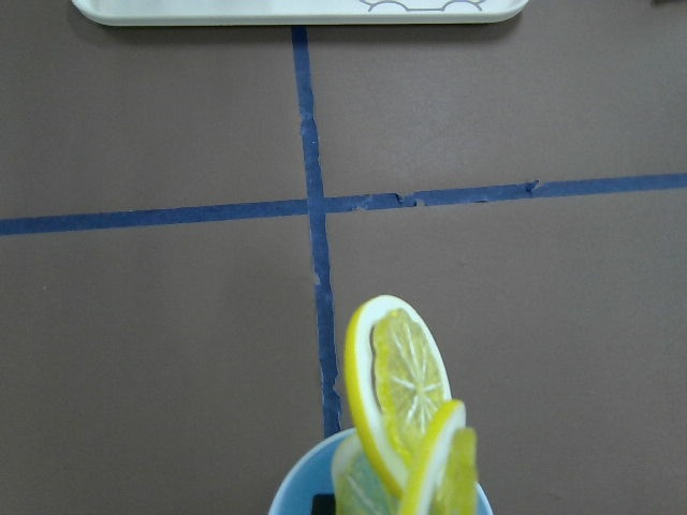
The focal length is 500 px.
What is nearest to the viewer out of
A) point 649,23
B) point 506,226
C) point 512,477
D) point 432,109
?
point 512,477

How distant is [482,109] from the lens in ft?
1.028

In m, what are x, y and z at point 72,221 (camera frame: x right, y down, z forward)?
(-0.153, -0.019, 0.279)

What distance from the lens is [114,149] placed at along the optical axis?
0.294 m

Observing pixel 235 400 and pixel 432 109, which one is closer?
pixel 235 400

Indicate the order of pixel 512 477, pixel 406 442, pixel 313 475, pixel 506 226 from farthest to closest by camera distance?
pixel 506 226
pixel 512 477
pixel 313 475
pixel 406 442

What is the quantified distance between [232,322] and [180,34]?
193 mm

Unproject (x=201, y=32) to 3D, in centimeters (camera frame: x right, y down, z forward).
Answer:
(-9.3, -14.5, 32.3)

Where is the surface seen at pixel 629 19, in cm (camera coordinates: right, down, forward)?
(19.6, -16.3, 34.1)

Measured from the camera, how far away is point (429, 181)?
296 millimetres

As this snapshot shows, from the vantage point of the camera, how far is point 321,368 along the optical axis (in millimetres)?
259

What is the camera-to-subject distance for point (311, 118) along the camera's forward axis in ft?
1.005

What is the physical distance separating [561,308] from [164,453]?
222mm

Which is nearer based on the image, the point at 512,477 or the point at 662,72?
the point at 512,477

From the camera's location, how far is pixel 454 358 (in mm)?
264

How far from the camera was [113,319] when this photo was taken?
0.263 metres

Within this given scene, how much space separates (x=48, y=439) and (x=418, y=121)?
0.874ft

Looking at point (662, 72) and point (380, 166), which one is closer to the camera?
point (380, 166)

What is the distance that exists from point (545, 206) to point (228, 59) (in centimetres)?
21.8

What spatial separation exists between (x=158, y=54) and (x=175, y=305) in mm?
165

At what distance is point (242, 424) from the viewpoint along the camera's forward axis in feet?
0.818

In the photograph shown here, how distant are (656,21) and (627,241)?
6.70 inches

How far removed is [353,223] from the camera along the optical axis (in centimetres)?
28.6
